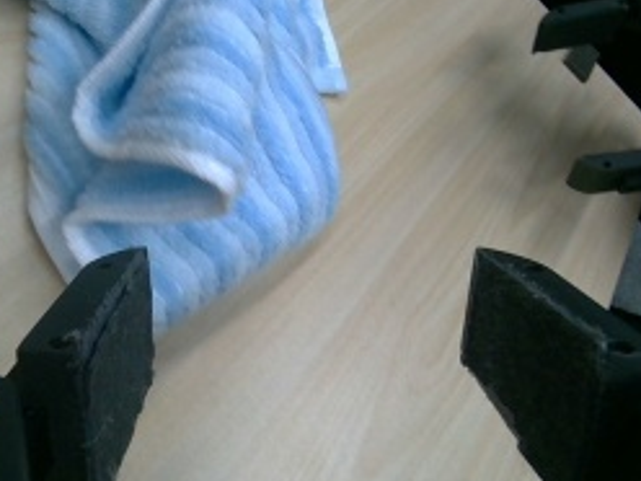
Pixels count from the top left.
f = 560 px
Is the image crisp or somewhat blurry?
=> Somewhat blurry
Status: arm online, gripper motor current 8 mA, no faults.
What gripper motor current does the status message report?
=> 8 mA
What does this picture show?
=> A folded, rumpled blue towel with lighter stripes lies on a light wood-grain surface, with black gripper jaws in the foreground and other dark parts at the right edge.
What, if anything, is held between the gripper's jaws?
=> Nothing
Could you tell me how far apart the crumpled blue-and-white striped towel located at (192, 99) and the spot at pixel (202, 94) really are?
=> 0.003 m.
